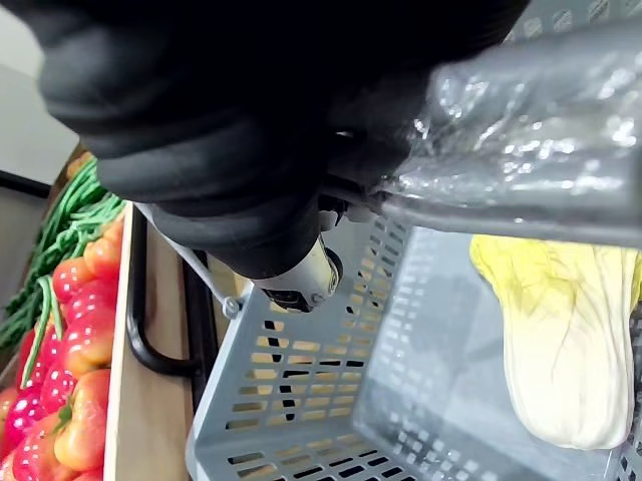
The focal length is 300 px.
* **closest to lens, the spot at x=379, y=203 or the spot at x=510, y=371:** the spot at x=379, y=203
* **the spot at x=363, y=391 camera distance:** 13.0 inches
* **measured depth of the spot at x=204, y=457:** 9.1 inches
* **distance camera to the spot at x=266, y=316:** 9.9 inches
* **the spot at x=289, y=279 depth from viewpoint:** 3.4 inches
